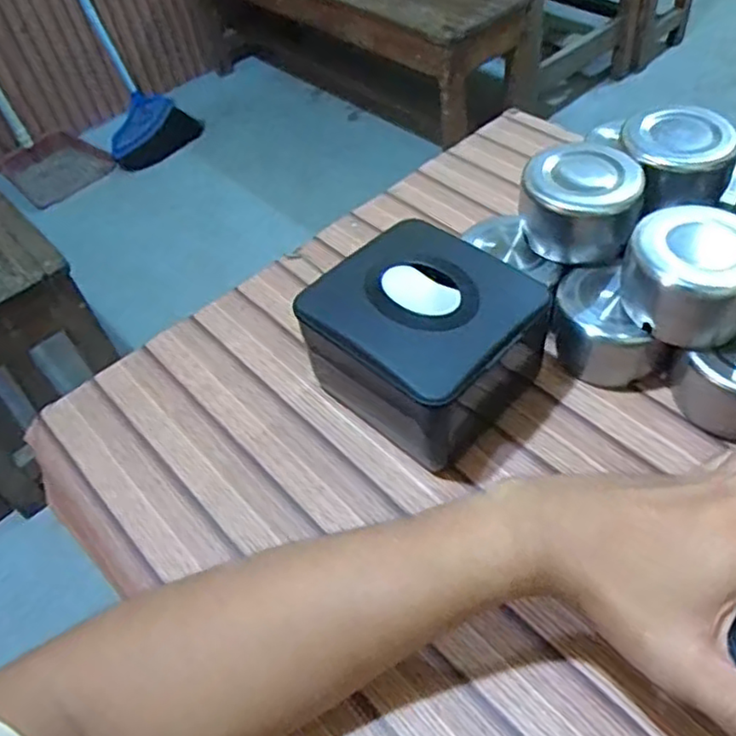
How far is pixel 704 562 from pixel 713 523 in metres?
0.016

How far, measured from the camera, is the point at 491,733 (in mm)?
333

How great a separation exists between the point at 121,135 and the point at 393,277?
191.8 centimetres

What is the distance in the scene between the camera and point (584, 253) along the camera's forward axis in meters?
0.456

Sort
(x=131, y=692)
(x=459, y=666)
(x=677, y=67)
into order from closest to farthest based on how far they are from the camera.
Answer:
1. (x=131, y=692)
2. (x=459, y=666)
3. (x=677, y=67)

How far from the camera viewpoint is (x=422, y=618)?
1.007 feet

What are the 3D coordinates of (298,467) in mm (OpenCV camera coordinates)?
(-45, 64, 446)

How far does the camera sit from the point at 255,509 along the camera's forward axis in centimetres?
42.9

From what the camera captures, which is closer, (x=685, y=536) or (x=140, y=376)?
(x=685, y=536)

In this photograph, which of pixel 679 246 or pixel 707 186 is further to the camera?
pixel 707 186

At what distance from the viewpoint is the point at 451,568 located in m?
0.302

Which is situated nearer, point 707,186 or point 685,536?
point 685,536

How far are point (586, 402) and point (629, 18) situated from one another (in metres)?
1.961

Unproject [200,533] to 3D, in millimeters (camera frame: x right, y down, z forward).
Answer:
(-101, 100, 422)

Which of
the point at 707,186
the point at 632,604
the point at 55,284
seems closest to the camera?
the point at 632,604

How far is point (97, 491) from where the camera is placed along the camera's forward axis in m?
0.458

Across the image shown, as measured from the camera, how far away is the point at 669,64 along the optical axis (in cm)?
207.2

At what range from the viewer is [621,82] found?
6.783 ft

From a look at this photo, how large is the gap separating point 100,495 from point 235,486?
9.1 cm

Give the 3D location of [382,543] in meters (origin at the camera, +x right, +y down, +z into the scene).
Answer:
(0.007, 0.081, 0.319)

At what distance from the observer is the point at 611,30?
200.8 cm

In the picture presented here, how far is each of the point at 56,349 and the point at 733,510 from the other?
112.5 cm

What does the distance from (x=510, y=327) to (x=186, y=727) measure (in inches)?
9.89
